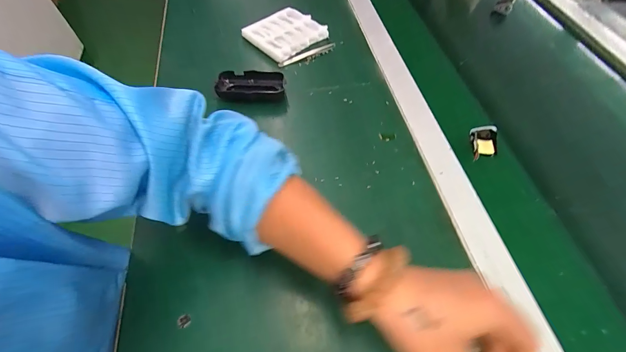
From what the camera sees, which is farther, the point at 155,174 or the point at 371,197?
the point at 371,197

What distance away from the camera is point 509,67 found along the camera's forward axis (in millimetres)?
547

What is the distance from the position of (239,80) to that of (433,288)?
0.420 m

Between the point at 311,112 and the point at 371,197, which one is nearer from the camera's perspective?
the point at 371,197

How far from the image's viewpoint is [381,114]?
18.63 inches

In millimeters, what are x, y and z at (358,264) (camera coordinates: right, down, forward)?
(33, 64, 217)

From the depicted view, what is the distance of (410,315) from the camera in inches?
8.16

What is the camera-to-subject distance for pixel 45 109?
169 millimetres

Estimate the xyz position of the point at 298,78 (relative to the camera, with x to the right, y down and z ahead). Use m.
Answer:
(-0.026, -0.170, 0.513)

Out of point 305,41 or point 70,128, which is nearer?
point 70,128

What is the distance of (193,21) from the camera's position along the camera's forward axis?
3.430 feet

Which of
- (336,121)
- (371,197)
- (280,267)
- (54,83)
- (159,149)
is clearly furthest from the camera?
(336,121)

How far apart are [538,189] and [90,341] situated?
54.0 cm

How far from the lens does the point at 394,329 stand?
0.688ft

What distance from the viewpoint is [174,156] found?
0.228 metres

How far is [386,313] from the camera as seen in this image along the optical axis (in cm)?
21.0

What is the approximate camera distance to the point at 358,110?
0.480 meters

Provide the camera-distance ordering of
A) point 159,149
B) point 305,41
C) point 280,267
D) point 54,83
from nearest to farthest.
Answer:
point 54,83, point 159,149, point 280,267, point 305,41

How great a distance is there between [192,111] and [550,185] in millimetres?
473

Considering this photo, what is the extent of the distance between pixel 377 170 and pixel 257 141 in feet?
0.677

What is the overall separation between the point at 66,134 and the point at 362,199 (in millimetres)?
312

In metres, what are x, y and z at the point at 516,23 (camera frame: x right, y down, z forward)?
(0.427, -0.320, 0.618)

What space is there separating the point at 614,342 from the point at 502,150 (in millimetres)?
252
